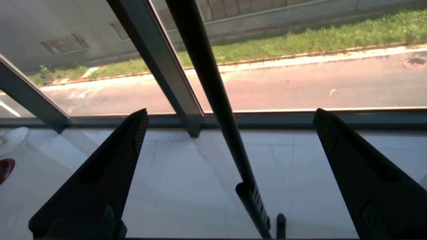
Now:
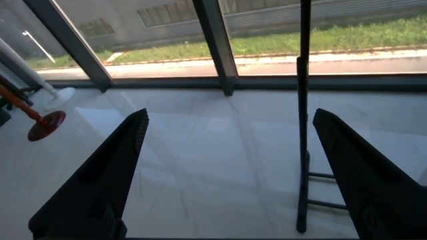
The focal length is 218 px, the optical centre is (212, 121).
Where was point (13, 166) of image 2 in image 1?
out of view
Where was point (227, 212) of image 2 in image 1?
out of view
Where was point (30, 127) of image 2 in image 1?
out of view
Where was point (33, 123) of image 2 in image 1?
out of view
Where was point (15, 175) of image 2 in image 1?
out of view
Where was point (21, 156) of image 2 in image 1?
out of view
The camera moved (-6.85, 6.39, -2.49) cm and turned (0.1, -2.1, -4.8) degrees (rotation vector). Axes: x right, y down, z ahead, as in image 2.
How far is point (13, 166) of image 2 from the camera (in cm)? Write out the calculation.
In image 1: out of view, so can't triangulate
Estimated depth ≈ 154.8 cm
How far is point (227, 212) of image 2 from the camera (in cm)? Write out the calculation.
In image 1: out of view, so can't triangulate
Estimated depth ≈ 89.1 cm
